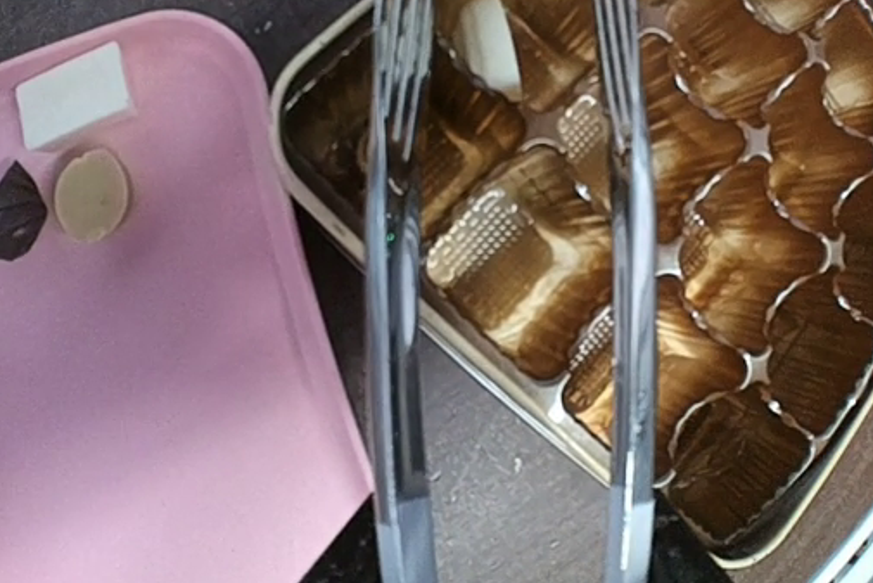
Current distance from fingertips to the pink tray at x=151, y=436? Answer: I estimate 122 mm.
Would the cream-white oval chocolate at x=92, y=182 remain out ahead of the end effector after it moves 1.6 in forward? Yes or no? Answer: Yes
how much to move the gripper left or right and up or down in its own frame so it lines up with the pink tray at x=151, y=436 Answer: The sideways and vertical offset from the gripper's axis to the pink tray at x=151, y=436 is 110 mm to the left and 34 mm down.
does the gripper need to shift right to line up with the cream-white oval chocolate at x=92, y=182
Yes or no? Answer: No
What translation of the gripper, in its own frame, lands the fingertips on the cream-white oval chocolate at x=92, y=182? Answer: It's 115 mm to the left, 41 mm up and 59 mm forward.
